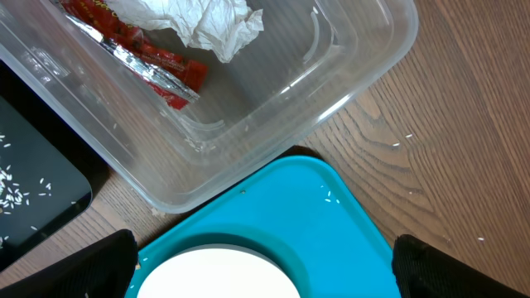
How far forward along the gripper's axis does the teal tray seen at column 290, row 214 sit relative to the gripper's fingertips?
157 mm.

For alignment with the teal tray, is a rightward move of the end effector required?
Yes.

